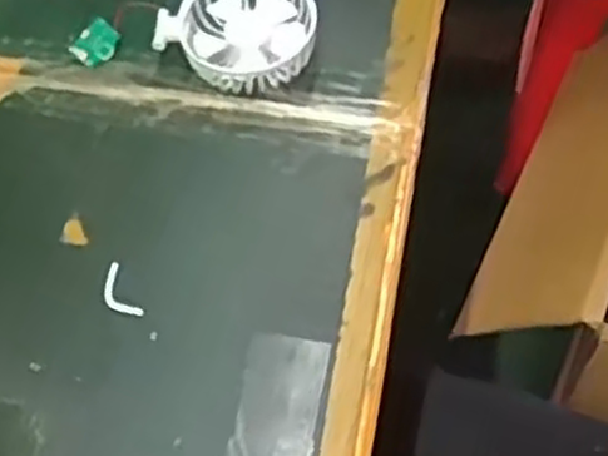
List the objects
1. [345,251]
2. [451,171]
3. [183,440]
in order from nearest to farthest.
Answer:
[183,440] < [345,251] < [451,171]

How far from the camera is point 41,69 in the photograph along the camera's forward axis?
2.038 feet

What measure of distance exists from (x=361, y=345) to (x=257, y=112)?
17.3cm

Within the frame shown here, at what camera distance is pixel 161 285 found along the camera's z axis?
54.7 cm

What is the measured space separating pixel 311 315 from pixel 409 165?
0.12 metres

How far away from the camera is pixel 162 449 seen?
1.641 ft

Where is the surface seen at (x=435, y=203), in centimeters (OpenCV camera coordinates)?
(18.8, -3.5, 132.2)

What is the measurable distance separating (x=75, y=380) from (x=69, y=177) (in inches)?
5.34

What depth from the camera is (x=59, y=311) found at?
0.54 m

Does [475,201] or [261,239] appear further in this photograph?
[475,201]

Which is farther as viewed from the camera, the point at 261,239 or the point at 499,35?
the point at 499,35

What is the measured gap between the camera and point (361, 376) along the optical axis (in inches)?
20.14

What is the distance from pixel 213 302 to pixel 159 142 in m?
0.12

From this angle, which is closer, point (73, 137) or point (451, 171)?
point (73, 137)

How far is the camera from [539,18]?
121.9cm

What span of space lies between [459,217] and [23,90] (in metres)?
0.83

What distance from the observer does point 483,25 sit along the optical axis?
4.662 ft

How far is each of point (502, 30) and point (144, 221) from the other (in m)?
1.01

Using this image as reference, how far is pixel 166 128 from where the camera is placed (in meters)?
0.59

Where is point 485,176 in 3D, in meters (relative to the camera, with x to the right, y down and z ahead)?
(0.266, -0.076, 1.353)

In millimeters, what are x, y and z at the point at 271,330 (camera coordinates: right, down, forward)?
(-19, 58, 529)

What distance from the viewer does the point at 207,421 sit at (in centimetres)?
50.7

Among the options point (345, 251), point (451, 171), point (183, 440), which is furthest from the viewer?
point (451, 171)
